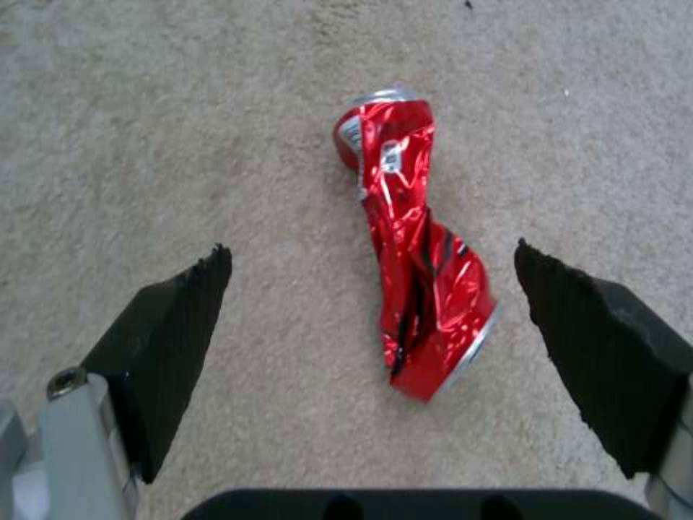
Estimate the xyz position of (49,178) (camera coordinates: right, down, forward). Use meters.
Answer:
(-0.155, -0.030, 0.183)

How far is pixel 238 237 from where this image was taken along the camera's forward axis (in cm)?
19.6

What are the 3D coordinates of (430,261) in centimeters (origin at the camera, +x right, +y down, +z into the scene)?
(3.9, 0.1, 16.3)

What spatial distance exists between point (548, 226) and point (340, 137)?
0.154 meters

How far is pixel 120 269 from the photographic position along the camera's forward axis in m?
0.180

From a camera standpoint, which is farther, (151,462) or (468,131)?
(468,131)

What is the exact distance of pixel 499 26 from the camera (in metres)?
0.271

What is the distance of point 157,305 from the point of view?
8.3 cm

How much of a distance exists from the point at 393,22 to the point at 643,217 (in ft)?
0.688

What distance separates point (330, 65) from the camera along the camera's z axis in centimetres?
23.5

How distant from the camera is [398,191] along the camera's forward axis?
17.5 centimetres

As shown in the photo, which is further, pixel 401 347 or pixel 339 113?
pixel 339 113

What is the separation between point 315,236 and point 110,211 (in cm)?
10.9

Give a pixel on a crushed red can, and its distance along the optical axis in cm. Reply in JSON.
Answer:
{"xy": [415, 252], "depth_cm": 17.0}

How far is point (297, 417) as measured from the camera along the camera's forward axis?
18.0 centimetres

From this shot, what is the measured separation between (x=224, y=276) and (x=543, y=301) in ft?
0.334

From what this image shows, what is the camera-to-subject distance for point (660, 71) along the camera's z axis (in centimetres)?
28.9

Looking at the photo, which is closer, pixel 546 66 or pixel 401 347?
pixel 401 347
